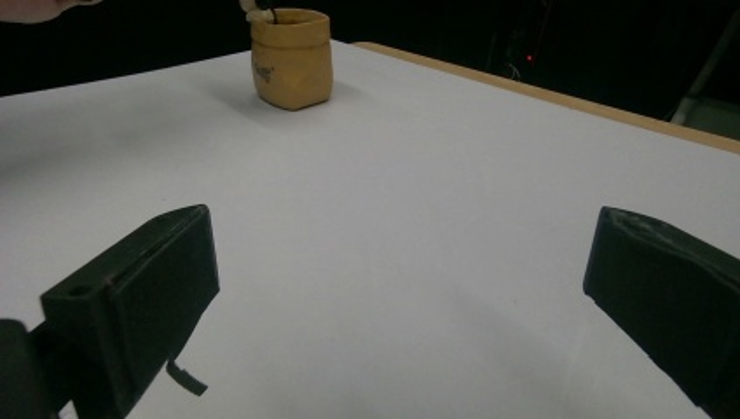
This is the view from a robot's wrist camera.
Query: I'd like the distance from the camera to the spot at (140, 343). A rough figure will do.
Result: Its depth is about 0.06 m.
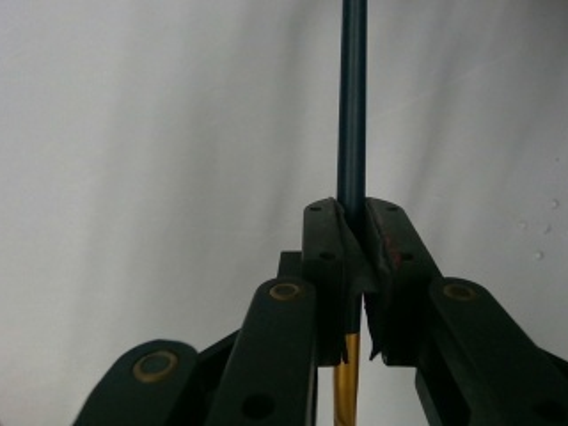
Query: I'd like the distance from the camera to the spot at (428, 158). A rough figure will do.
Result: Its depth is about 0.15 m.
